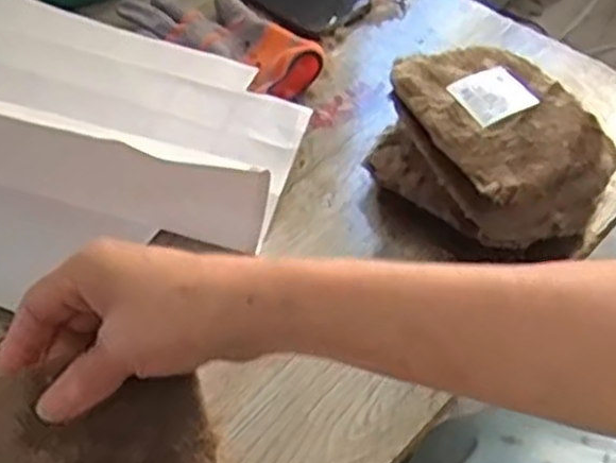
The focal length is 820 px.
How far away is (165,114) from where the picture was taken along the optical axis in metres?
0.591

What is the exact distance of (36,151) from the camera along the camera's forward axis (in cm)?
54.6

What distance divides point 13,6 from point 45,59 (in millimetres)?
84

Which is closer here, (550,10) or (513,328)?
(513,328)

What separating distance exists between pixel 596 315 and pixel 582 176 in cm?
20.2

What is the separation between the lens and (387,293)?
32.3 centimetres

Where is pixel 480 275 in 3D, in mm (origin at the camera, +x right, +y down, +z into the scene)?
(68, 17, 323)

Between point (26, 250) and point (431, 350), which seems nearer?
point (431, 350)

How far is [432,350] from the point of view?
32.0 cm

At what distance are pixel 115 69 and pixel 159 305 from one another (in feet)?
1.101

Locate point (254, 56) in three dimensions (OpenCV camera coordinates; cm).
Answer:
(-4.4, -14.4, 67.6)

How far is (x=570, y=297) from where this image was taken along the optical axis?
309 millimetres

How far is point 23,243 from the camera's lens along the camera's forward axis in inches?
20.29

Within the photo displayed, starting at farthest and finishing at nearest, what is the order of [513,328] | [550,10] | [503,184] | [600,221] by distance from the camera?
[550,10] > [600,221] > [503,184] > [513,328]

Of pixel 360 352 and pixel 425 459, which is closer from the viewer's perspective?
pixel 360 352

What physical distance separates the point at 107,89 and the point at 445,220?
0.264m

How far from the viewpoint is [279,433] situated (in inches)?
18.19

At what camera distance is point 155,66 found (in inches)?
24.86

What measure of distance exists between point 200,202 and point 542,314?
0.278m

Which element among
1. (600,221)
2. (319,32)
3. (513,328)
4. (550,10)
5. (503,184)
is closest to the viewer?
(513,328)

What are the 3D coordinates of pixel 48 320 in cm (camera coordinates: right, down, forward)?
(-11.9, 4.1, 38.1)

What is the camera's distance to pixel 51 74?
60.5 cm

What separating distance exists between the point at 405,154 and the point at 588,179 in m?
0.123
